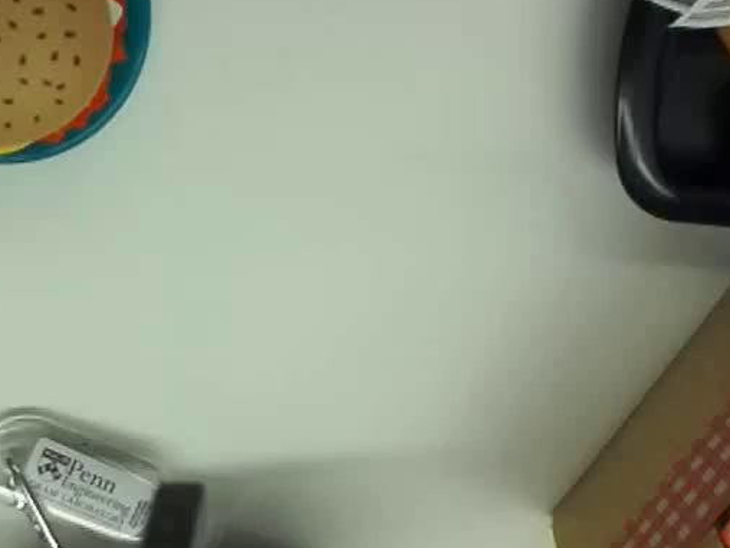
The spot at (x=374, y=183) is 0.00 m above the table.
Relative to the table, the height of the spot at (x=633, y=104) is 0.03 m.
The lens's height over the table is 0.38 m.
